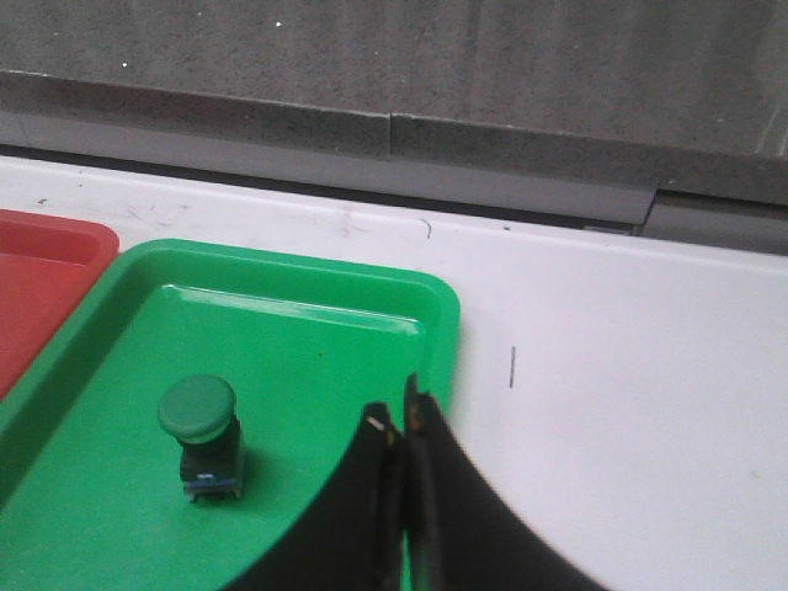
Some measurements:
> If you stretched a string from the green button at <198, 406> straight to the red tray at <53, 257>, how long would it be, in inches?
10.6 inches.
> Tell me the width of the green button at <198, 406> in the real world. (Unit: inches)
1.4 inches.
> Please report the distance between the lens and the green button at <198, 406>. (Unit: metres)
0.303 metres.
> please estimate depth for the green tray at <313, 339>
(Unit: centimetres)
43.8 centimetres.
